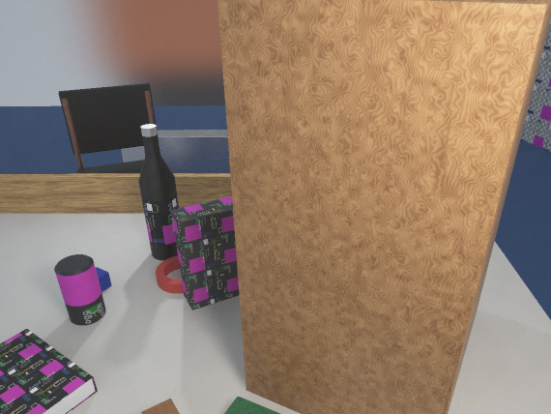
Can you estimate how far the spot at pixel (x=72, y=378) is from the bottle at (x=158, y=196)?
approximately 40.6 cm
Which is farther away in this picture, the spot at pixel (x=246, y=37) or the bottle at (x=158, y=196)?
the bottle at (x=158, y=196)
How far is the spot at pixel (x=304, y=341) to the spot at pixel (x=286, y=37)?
approximately 38.2 cm
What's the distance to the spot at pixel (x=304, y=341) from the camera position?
approximately 62.7 cm
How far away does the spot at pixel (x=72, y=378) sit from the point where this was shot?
approximately 72.8 cm
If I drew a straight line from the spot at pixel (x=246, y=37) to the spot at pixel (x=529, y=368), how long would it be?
approximately 69.0 cm
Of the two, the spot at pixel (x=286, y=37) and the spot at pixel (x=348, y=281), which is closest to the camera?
the spot at pixel (x=286, y=37)
